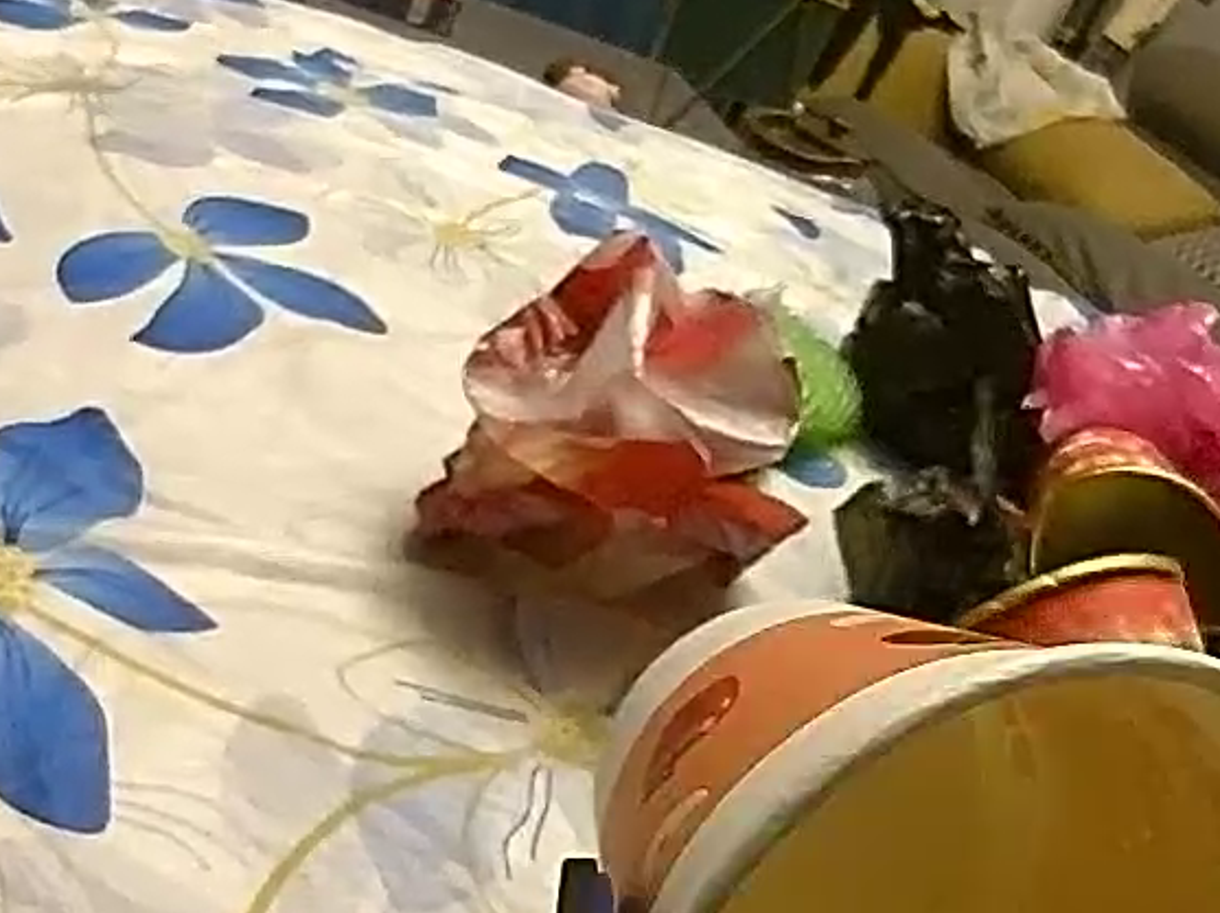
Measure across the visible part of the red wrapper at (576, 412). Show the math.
Real size ≈ 6.3 cm
Endpoints: (466, 372), (748, 474)
Size in pixels = √((748 − 466)² + (474 − 372)²) = 300 px
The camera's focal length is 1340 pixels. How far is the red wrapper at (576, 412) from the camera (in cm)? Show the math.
Depth = focal length × real size / size in pixels = 1340 × 6.3 / 300 = 28.1 cm
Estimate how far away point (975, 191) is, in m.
2.404
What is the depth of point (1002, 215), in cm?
227.9
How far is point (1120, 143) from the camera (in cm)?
259.1
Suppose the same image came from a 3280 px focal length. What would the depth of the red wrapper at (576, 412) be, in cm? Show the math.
Depth = focal length × real size / size in pixels = 3280 × 6.3 / 300 = 68.9 cm
